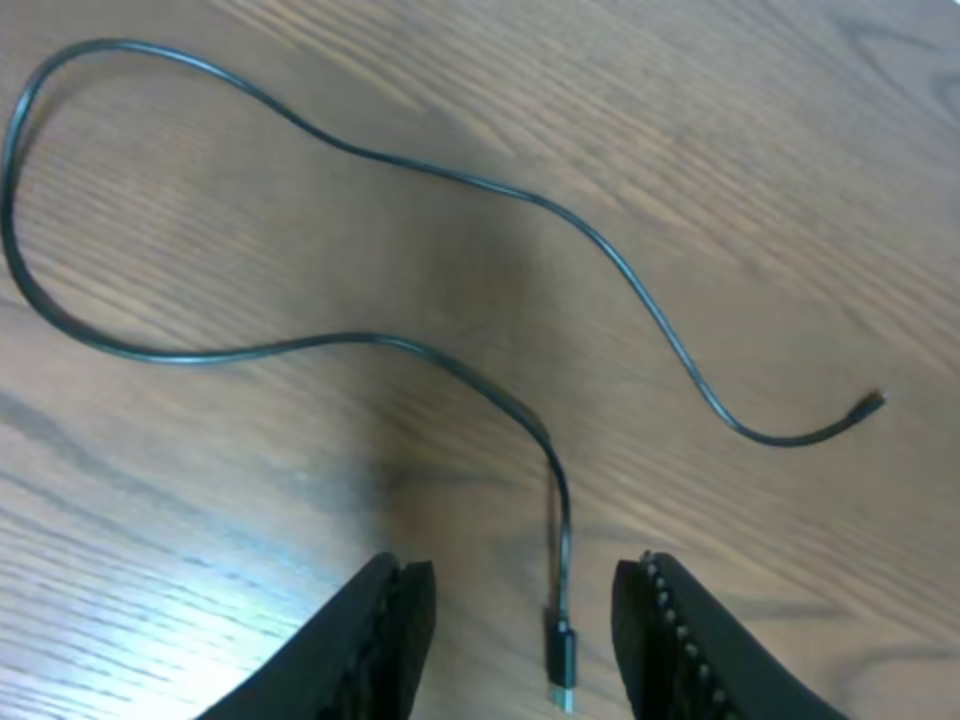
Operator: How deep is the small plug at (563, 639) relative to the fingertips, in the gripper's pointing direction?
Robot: 16.2 cm
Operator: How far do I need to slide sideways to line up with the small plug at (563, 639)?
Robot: right: 2.0 cm
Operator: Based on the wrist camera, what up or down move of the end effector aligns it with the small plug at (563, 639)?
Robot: down: 19.9 cm
